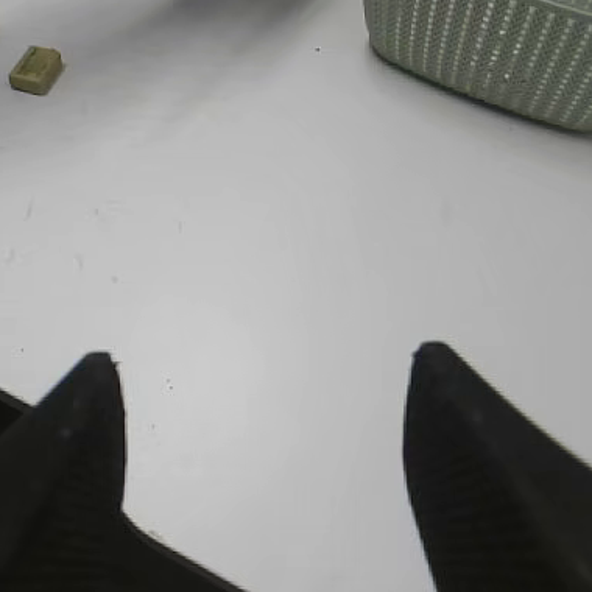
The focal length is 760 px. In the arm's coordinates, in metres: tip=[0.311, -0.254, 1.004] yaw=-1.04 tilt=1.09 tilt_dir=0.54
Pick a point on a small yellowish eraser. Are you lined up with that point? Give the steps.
Small yellowish eraser: at (35, 75)
Spot straight below the gripper: below the image
Error right in the image ≈ -0.141 m
Error up in the image ≈ 0.324 m
Image right, in the arm's axes = (cos(yaw), sin(yaw)) = (cos(-1.04), sin(-1.04)) = (0.506, -0.862)
Image up, in the arm's axes = (-sin(yaw), cos(yaw)) = (0.862, 0.506)
Move = error right × image right + error up × image up = -0.141 × (0.506, -0.862) + 0.324 × (0.862, 0.506) = (0.208, 0.285) m
Goal = tip + move = (0.311, -0.254) + (0.208, 0.285) = (0.519, 0.031) m
Distance to move = √(0.208² + 0.285²) = 0.353 m
Lined up (within 0.02 m)? 0.353 ≥ 0.02, so no
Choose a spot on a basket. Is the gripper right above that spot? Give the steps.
Basket: at (544, 7)
Spot straight below the gripper: below the image
Error right in the image ≈ 0.153 m
Error up in the image ≈ 0.301 m
Image right, in the arm's axes = (cos(yaw), sin(yaw)) = (cos(-1.04), sin(-1.04)) = (0.506, -0.862)
Image up, in the arm's axes = (-sin(yaw), cos(yaw)) = (0.862, 0.506)
Move = error right × image right + error up × image up = 0.153 × (0.506, -0.862) + 0.301 × (0.862, 0.506) = (0.337, 0.020) m
Goal = tip + move = (0.311, -0.254) + (0.337, 0.020) = (0.648, -0.234) m
Distance to move = √(0.337² + 0.020²) = 0.338 m
Lined up (within 0.02 m)? 0.338 ≥ 0.02, so no
